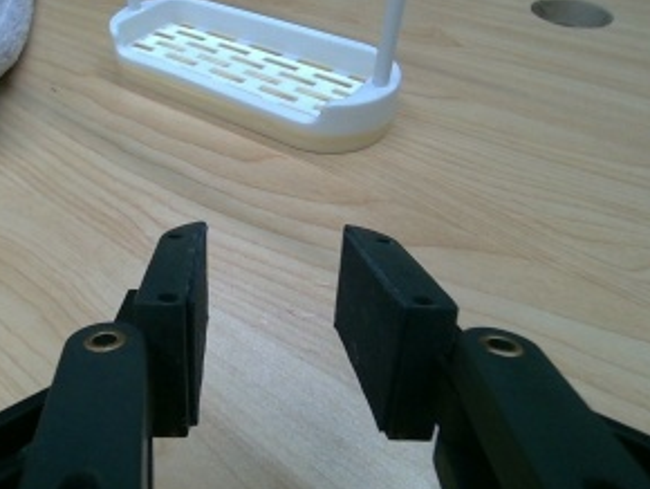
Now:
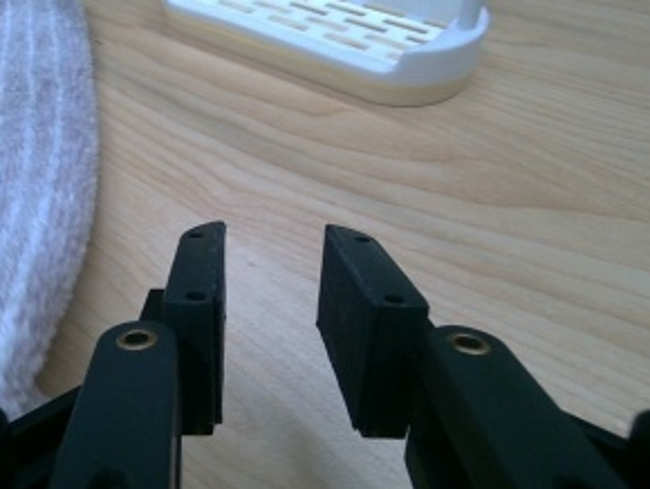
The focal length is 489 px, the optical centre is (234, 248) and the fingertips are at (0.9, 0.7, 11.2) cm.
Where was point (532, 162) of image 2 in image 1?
[437, 205]
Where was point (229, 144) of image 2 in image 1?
[166, 187]
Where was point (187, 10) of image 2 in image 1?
[135, 62]
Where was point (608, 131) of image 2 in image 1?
[505, 177]
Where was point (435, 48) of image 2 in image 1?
[354, 101]
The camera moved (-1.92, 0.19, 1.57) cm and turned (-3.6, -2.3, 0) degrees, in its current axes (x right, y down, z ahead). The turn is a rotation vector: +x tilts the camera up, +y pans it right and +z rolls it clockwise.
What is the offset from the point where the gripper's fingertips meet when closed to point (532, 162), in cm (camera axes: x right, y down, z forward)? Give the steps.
Match in image 1: (437, 205)
Lens distortion: small
Without the rotation = (437, 205) rotated by (3.6, 2.3, 0) degrees = (462, 173)
Shift in x = 462 − 532 = -70 px
Pixels from centre = 462 − 234 = 228 px
Depth = (focal length × move right − pixels from centre × move ahead) ÷ shift = (489 × (-1.92) − 228 × 1.57) ÷ (-70) = (-938.88 − 357.96) ÷ (-70) = -1296.84 ÷ (-70) = 18.5 cm
Right of the camera = (x − centre x) × depth ÷ focal length = (532 − 234) × 18.5 ÷ 489 = 11.3 cm
Down from the camera = (y − centre y) × depth ÷ focal length = (162 − 248) × 18.5 ÷ 489 = -3.3 cm
From the fingertips = (right, down, depth) − fingertips = (11.3, -3.3, 18.5) − (0.9, 0.7, 11.2) = (10.4, -4.0, 7.3) cm
Would closing now pinch that exact spot? no
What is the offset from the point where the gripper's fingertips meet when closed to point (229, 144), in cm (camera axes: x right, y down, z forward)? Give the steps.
Match in image 1: (166, 187)
Lens distortion: small
Without the rotation = (166, 187) rotated by (3.6, 2.3, 0) degrees = (185, 156)
Shift in x = 185 − 229 = -44 px
Pixels from centre = 185 − 234 = -49 px
Depth = (focal length × move right − pixels from centre × move ahead) ÷ shift = (489 × (-1.92) − (-49) × 1.57) ÷ (-44) = (-938.88 − (-76.93)) ÷ (-44) = -861.95 ÷ (-44) = 19.6 cm
Right of the camera = (x − centre x) × depth ÷ focal length = (229 − 234) × 19.6 ÷ 489 = -0.2 cm
Down from the camera = (y − centre y) × depth ÷ focal length = (144 − 248) × 19.6 ÷ 489 = -4.2 cm
From the fingertips = (right, down, depth) − fingertips = (-0.2, -4.2, 19.6) − (0.9, 0.7, 11.2) = (-1.1, -4.9, 8.4) cm
Would closing now pinch that exact spot? no
